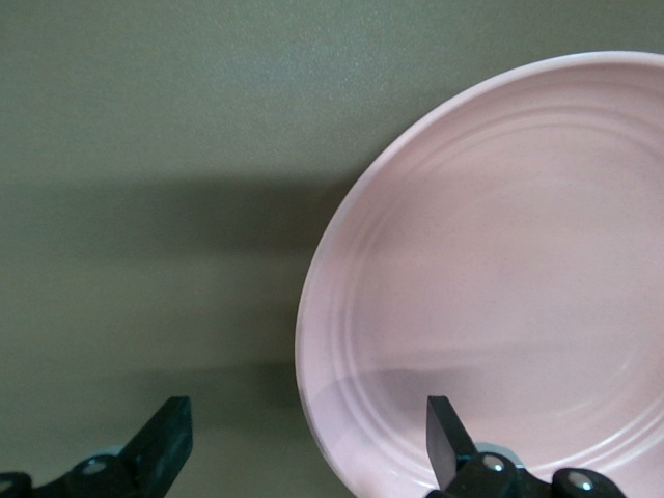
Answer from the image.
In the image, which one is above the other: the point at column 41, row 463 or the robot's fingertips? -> The robot's fingertips.
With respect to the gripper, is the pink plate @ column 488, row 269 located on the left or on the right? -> Right.
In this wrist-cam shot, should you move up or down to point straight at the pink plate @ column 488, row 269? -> Up.
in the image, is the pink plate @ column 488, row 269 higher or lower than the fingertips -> Higher.
